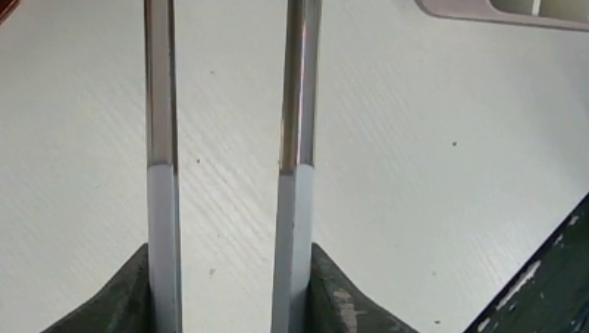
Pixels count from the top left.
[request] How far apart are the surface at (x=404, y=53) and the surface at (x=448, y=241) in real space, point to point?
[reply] It comes to 0.12 metres.
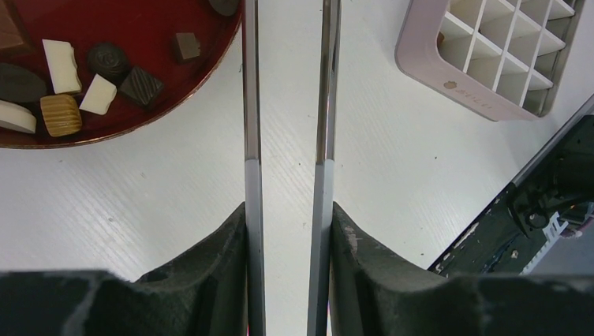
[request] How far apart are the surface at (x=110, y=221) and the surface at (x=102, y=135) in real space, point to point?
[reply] It comes to 0.07 metres.
